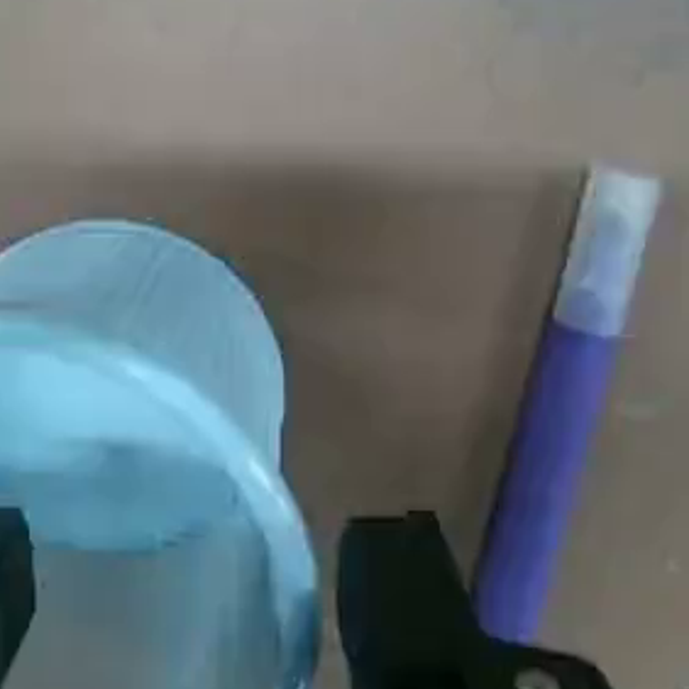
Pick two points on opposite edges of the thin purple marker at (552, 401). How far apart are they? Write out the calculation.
Actual size: about 1.8 cm
Endpoints: (525, 393), (600, 415)
Size in the image = sqrt((600 - 525)^2 + (415 - 393)^2) = 78 px
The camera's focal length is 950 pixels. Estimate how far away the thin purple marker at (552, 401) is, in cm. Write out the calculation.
Distance = focal length * actual size / size in the image = 950 * 1.8 / 78 = 21.9 cm
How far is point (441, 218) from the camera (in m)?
0.215
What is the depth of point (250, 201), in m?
0.215
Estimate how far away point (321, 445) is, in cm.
22.5
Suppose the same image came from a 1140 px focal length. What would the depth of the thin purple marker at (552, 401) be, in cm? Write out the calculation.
Distance = focal length * actual size / size in the image = 1140 * 1.8 / 78 = 26.3 cm
